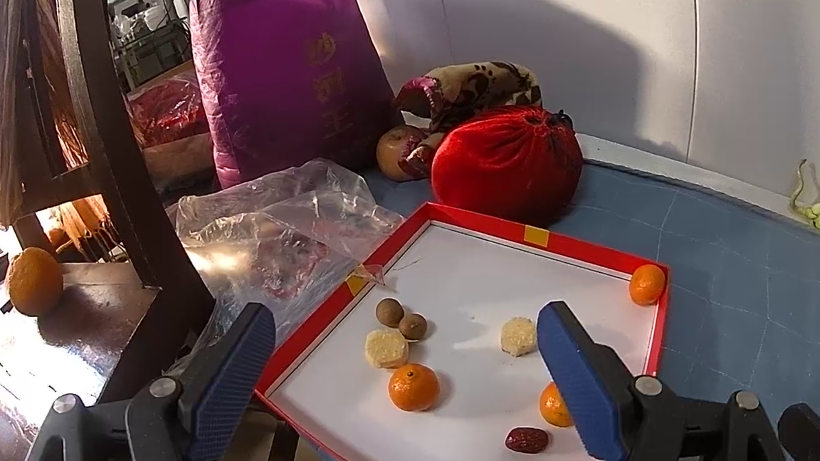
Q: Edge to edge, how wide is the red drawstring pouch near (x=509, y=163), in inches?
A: 6.4 inches
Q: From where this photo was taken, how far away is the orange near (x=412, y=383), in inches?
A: 9.3 inches
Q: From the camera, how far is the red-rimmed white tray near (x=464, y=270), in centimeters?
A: 35.7 centimeters
